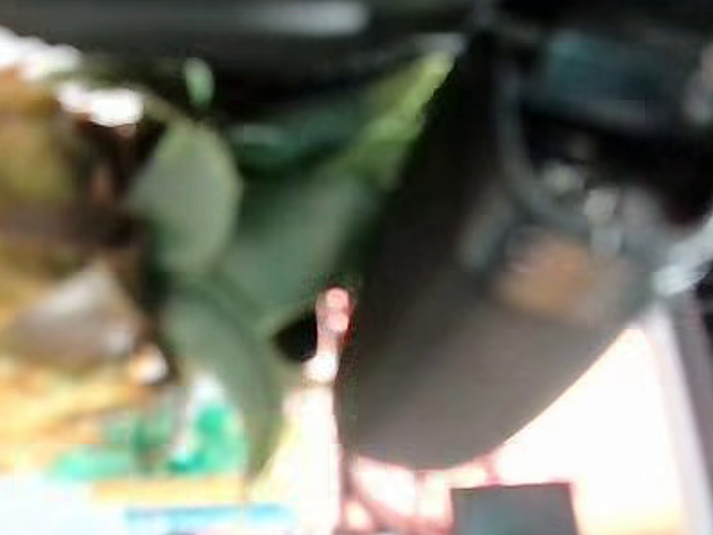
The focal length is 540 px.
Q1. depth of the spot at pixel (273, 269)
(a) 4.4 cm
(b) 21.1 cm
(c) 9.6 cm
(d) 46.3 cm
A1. c

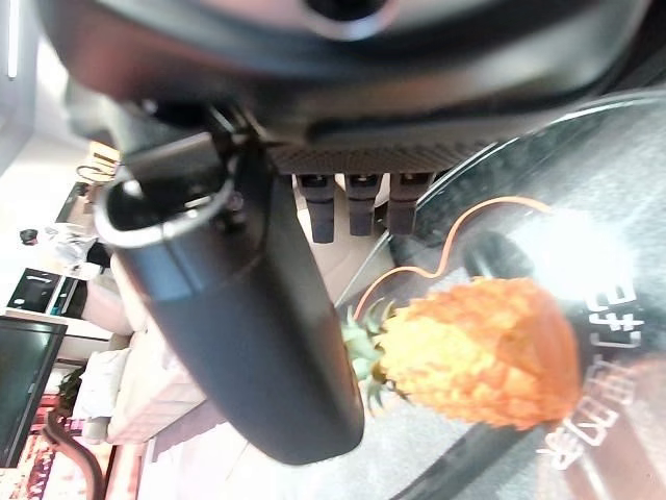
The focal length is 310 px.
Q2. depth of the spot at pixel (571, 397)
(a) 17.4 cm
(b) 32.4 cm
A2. a

